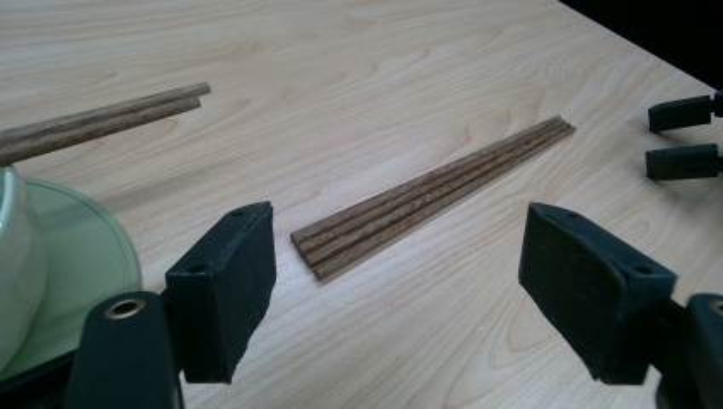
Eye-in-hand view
The point at 404,341 appears at a camera distance of 17.3 centimeters.
Seen from the camera, the point at 650,79 lies at a depth of 39.2 centimeters.
The point at 128,355 has a depth from the camera of 5.3 centimeters.
